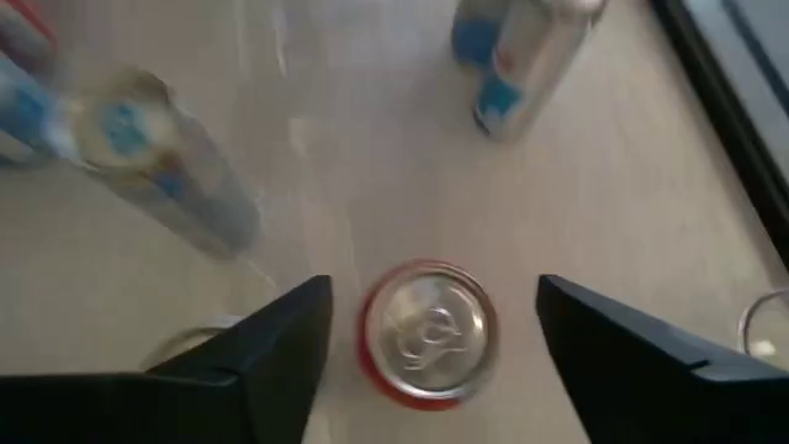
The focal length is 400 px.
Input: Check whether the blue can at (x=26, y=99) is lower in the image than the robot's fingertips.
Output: no
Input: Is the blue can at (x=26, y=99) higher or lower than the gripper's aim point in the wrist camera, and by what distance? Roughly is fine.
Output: up 4 cm
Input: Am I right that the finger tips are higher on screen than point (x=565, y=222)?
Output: no
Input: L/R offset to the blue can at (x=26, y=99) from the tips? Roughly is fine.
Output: left 26 cm
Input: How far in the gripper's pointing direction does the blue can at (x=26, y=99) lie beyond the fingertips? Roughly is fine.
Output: 18 cm
